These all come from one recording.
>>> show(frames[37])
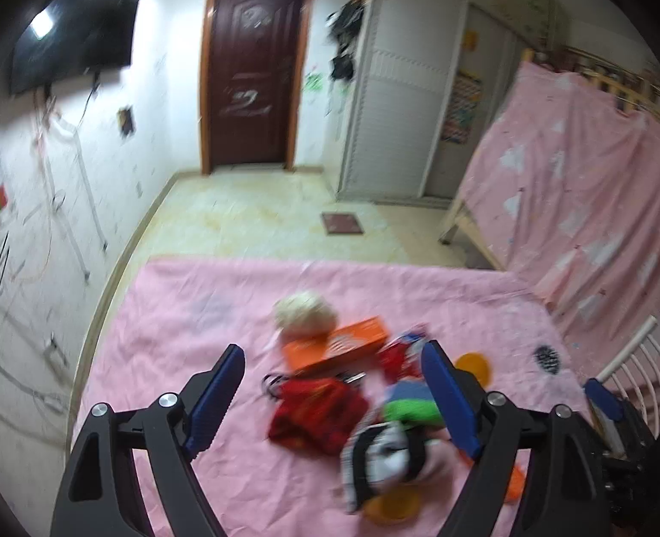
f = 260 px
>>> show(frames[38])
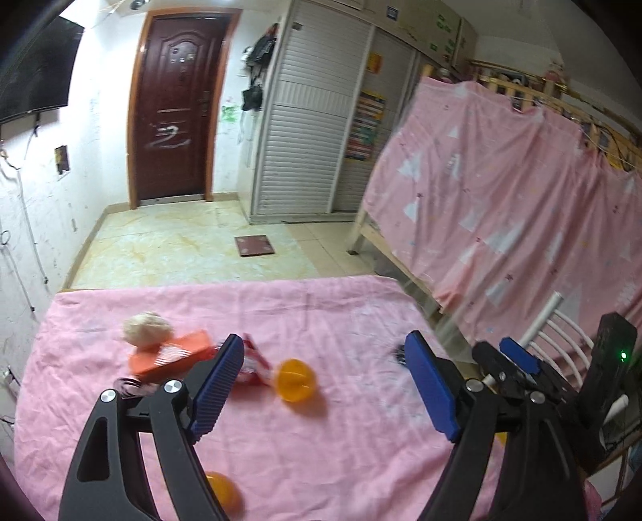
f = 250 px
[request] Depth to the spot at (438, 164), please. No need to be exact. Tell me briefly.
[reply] Roughly 1245 mm from the viewpoint.
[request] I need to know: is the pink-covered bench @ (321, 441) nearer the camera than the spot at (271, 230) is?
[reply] Yes
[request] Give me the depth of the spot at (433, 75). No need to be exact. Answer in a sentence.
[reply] That's 1195 mm.
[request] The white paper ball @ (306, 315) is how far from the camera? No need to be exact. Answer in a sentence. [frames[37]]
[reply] The camera is 207 mm from the white paper ball @ (306, 315).
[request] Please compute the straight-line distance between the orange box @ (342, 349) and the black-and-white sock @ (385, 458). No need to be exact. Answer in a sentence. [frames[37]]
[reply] They're about 106 mm apart.
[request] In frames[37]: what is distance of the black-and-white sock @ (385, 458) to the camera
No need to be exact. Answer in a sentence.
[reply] It's roughly 113 mm from the lens.
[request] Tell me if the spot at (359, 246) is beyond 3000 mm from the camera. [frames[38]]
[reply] No
